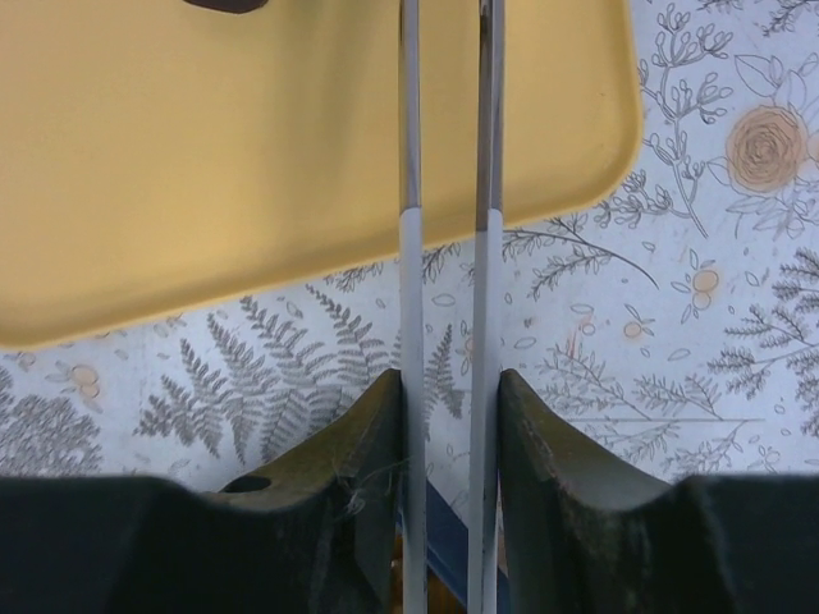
Should the TCP slide left or right to align with the yellow tray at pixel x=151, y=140?
=> Left.
How much farther forward along the gripper's axis is the yellow tray than the fingertips? Use centimeters.
=> Approximately 11.9 cm.
